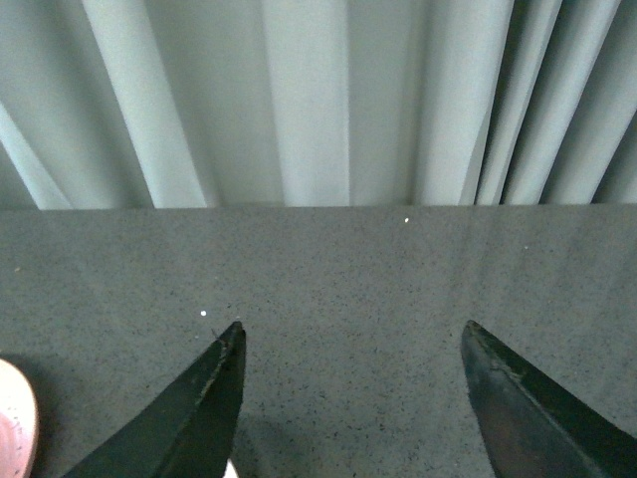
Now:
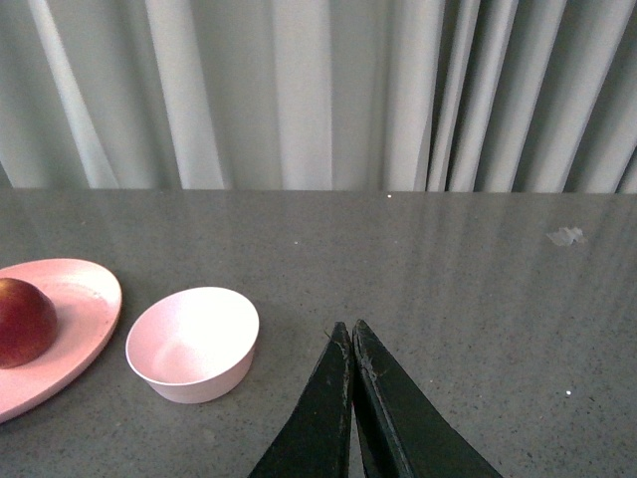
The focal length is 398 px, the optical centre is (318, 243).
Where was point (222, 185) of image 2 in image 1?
[204, 202]
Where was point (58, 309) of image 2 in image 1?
out of view
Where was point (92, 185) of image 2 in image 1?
[38, 205]
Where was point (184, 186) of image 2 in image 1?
[156, 205]
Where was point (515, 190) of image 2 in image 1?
[595, 201]
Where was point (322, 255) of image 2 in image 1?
[341, 326]
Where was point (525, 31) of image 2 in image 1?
out of view
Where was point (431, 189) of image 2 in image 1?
[481, 204]
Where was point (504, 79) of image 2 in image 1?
[605, 52]
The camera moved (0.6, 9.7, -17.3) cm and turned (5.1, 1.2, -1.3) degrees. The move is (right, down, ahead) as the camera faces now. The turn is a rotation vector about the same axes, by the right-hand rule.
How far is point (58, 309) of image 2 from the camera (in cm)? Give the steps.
Same point in image 1: out of view, so can't triangulate
Depth by eye ≈ 44.9 cm
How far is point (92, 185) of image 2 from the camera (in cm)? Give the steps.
Same point in image 1: (38, 205)
Lens distortion: small
With the camera's turn undone = (38, 205) rotated by (-5.1, -1.2, 1.3) degrees = (27, 234)
Shift in x = 27 - 92 = -65 px
Pixels from centre = 27 - 318 = -291 px
Depth = (focal length * move right - pixels from centre * move ahead) / shift = (398 * 0.6 - (-291) * (-17.3)) / (-65) = (238.8 - 5034.3) / (-65) = -4795.5 / (-65) = 73.8 cm
